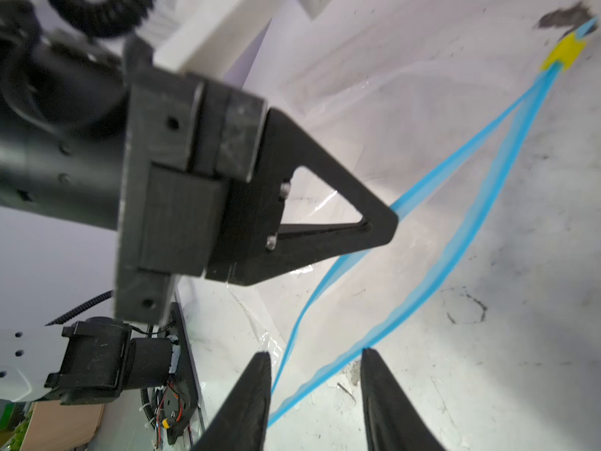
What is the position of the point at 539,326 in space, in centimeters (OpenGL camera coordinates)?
(11.7, -4.6, -11.9)

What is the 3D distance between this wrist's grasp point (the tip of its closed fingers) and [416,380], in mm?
98

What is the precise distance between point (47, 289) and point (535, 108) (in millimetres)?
835

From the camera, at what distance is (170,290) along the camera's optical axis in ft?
0.241

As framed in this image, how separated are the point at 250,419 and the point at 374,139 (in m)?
0.216

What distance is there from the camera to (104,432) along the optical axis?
0.584 meters

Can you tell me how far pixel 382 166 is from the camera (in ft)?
0.700

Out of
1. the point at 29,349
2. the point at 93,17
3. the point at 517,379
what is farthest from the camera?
the point at 29,349

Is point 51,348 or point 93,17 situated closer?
point 93,17

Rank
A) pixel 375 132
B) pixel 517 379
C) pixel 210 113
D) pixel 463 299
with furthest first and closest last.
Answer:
1. pixel 375 132
2. pixel 463 299
3. pixel 517 379
4. pixel 210 113

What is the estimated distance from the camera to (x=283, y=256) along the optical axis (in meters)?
0.110

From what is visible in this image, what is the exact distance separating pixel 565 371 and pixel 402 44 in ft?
0.841

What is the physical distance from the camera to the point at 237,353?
0.978 ft

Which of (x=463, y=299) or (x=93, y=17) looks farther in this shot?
(x=463, y=299)

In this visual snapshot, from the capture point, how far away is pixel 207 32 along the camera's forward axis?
74mm

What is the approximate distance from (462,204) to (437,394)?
0.107 metres

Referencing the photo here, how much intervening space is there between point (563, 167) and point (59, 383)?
1.532 ft

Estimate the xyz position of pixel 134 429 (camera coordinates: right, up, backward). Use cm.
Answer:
(-28.8, -33.2, -46.6)

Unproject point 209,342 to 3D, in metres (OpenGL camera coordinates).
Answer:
(-0.121, -0.147, -0.352)

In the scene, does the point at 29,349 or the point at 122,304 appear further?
the point at 29,349

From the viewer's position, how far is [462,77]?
0.179 meters

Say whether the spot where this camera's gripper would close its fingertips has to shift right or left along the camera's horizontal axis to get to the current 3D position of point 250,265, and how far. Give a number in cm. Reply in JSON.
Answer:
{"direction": "left", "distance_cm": 2.3}

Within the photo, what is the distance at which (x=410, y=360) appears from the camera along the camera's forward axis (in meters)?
0.159

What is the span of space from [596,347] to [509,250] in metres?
0.049

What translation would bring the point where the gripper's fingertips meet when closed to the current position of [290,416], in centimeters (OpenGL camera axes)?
(-1.1, -10.2, -12.2)

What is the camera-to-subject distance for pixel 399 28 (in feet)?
0.789

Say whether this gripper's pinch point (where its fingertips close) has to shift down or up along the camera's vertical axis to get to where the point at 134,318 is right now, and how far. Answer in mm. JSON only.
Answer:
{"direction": "up", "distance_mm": 24}
